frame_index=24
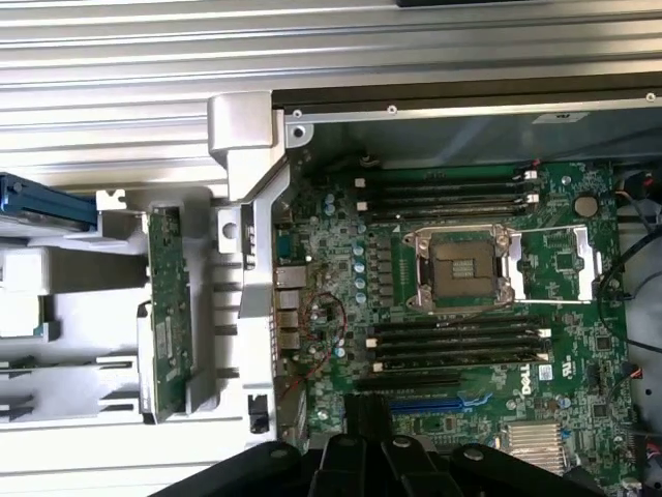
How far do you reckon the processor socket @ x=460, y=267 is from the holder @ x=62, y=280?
about 30.0 centimetres
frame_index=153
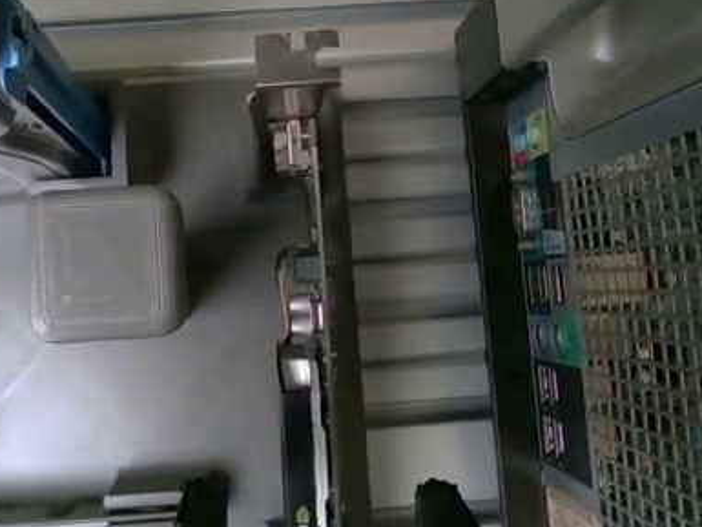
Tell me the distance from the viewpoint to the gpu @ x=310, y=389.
about 19.9 centimetres
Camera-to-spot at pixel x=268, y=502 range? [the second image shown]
about 27.1 centimetres
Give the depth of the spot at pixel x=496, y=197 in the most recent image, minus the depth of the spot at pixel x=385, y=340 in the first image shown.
-7.7 centimetres
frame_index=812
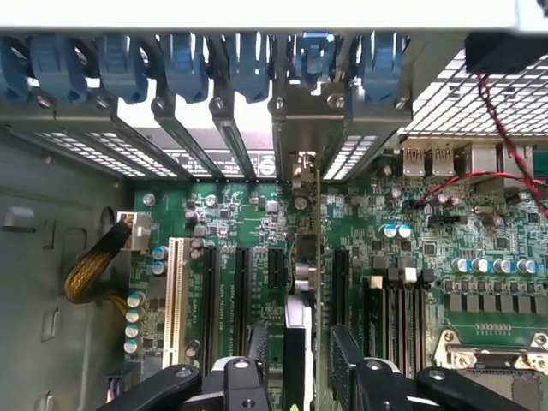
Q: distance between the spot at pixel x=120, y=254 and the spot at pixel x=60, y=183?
about 6.3 centimetres
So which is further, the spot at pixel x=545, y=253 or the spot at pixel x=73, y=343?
the spot at pixel x=545, y=253
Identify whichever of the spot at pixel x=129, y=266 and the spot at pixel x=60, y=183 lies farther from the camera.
the spot at pixel x=129, y=266
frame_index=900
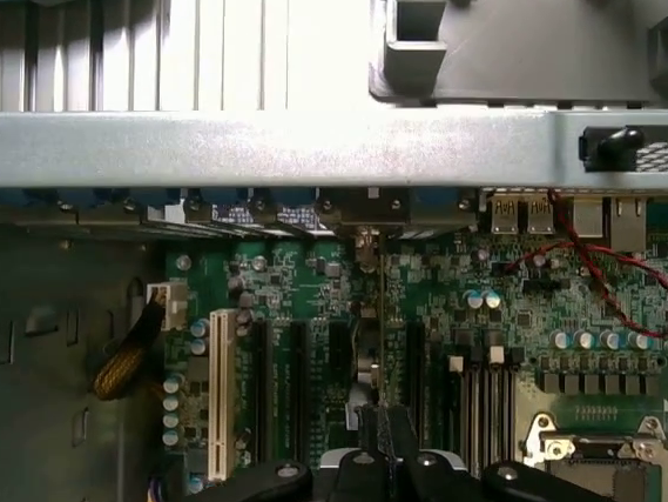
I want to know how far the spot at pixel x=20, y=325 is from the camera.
about 16.1 centimetres
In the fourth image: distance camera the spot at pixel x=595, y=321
about 23.9 centimetres
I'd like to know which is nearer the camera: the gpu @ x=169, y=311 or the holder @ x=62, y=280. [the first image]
the holder
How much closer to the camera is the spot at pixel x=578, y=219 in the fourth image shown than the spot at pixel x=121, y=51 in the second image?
6.2 centimetres
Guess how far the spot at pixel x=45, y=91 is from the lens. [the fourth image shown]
about 27.8 centimetres
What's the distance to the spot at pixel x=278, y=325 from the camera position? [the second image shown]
about 27.4 centimetres
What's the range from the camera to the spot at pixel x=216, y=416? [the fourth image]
about 24.0 centimetres
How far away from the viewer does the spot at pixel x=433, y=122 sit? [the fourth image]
about 9.7 centimetres
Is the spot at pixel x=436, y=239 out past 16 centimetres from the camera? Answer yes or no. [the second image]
yes
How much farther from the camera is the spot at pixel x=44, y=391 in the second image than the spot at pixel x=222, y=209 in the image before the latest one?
3.8 centimetres
